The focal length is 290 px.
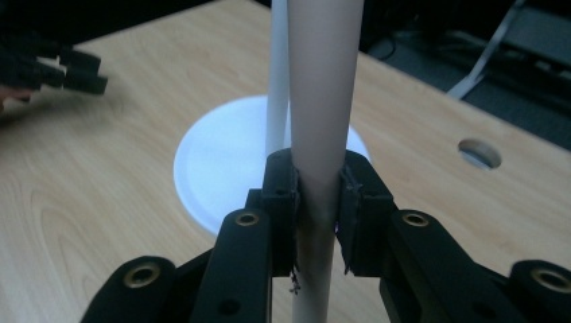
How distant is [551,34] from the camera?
1231mm

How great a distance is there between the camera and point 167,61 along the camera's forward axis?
1.480ft

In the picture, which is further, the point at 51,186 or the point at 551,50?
the point at 551,50

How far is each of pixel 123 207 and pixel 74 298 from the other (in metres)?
0.082

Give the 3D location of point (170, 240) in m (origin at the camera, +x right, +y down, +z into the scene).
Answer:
(-0.102, 0.071, 0.261)

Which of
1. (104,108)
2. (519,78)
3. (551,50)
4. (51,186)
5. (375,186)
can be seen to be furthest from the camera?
(519,78)

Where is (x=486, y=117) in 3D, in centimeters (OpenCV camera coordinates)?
(27.6, -5.9, 39.8)

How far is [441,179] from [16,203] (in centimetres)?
43.0

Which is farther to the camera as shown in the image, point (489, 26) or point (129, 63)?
point (489, 26)

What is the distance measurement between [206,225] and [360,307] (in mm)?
147

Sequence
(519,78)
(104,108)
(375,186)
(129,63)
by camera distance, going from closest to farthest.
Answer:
1. (375,186)
2. (104,108)
3. (129,63)
4. (519,78)

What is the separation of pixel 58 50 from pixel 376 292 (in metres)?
0.429

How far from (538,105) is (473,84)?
1.084 feet

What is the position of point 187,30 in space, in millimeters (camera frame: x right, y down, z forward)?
(-172, -233, 518)

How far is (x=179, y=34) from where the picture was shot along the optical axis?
1.662 feet

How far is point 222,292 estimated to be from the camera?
0.050 m

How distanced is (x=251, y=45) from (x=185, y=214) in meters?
0.331

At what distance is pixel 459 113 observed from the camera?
0.401m

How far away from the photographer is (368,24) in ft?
5.590

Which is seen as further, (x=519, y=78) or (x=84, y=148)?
(x=519, y=78)

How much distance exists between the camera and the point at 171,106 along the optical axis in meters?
0.381

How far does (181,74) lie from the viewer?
1.406ft

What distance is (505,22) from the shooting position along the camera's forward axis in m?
1.296
